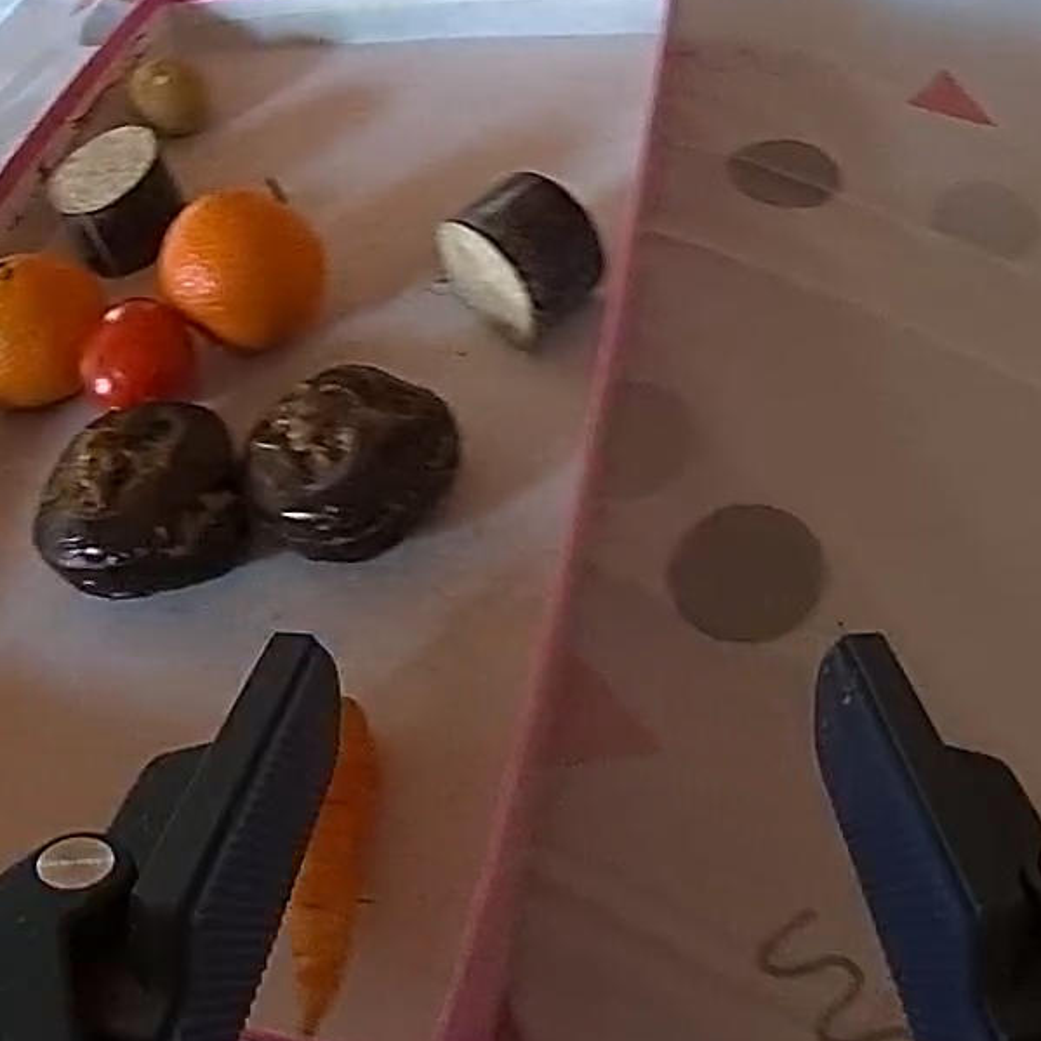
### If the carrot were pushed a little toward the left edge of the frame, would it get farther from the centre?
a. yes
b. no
a

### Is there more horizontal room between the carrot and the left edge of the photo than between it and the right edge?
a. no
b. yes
a

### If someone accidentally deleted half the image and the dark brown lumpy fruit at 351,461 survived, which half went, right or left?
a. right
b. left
a

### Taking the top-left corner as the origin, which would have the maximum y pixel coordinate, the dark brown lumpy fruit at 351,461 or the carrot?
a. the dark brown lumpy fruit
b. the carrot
b

